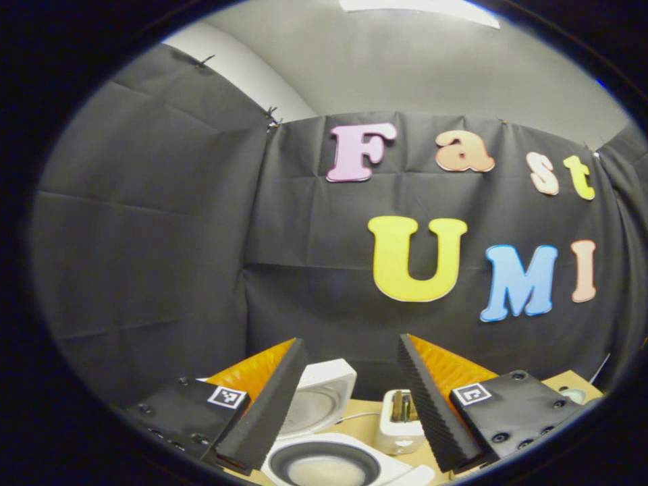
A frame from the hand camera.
- What's the camera depth reading for the point at [310, 158]?
A: 46 centimeters
B: 89 centimeters
C: 172 centimeters
D: 332 centimeters
- B
- Is the point at [356, 104] set back farther from the camera than the point at [258, 306]?
A: Yes
B: No
- A
- Could you estimate how far the point at [306, 306] is from the camera?
A: 77 centimeters
B: 48 centimeters
C: 30 centimeters
D: 124 centimeters
- A
- Please report the distance between the lens and the point at [341, 223].
A: 167 centimeters
B: 243 centimeters
C: 115 centimeters
D: 79 centimeters
- D
- How far is the point at [306, 306] to the point at [310, 158]?
A: 70 centimeters
B: 137 centimeters
- A
- distance from camera to the point at [267, 199]?
A: 32 centimeters
B: 90 centimeters
C: 53 centimeters
D: 19 centimeters
- B
- How far off is the point at [258, 306] from the point at [341, 223]?
A: 26 centimeters
B: 14 centimeters
C: 7 centimeters
D: 50 centimeters
- D
